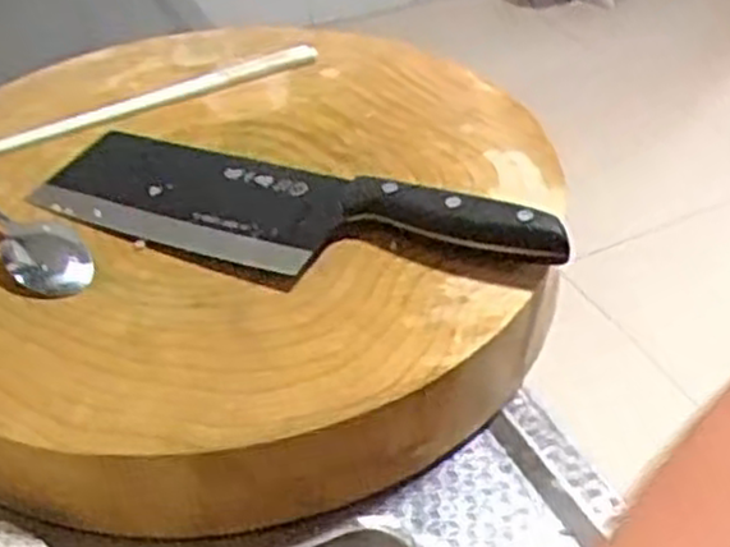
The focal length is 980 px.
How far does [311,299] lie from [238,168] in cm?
10.6

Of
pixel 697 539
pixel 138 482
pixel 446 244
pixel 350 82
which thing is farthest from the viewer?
pixel 350 82

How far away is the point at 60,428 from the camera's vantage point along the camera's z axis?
0.41 meters

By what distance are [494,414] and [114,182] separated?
240mm

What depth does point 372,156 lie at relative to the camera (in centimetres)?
56.9

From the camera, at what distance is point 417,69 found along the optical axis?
2.137 ft

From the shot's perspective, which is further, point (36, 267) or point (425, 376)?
point (36, 267)

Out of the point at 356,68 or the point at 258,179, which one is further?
the point at 356,68

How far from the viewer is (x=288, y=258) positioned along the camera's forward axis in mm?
486

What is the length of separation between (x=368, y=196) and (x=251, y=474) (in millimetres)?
166

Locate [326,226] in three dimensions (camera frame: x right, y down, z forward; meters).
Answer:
(-0.020, -0.024, 0.507)

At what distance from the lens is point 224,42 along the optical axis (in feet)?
2.13

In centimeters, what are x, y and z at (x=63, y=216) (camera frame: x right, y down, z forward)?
(-15.9, -3.0, 51.4)

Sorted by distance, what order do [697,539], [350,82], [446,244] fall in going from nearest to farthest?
[697,539]
[446,244]
[350,82]

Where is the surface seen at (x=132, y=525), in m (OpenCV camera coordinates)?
(-0.103, 0.112, 0.433)

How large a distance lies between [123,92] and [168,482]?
0.975 ft

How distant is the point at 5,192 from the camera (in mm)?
539

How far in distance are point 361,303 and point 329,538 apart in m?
0.11

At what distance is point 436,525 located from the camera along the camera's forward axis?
1.474 ft

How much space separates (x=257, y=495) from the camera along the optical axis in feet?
1.40

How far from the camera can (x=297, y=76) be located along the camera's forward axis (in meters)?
0.64

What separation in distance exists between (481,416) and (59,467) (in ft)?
0.65

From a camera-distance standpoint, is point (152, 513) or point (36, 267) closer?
point (152, 513)
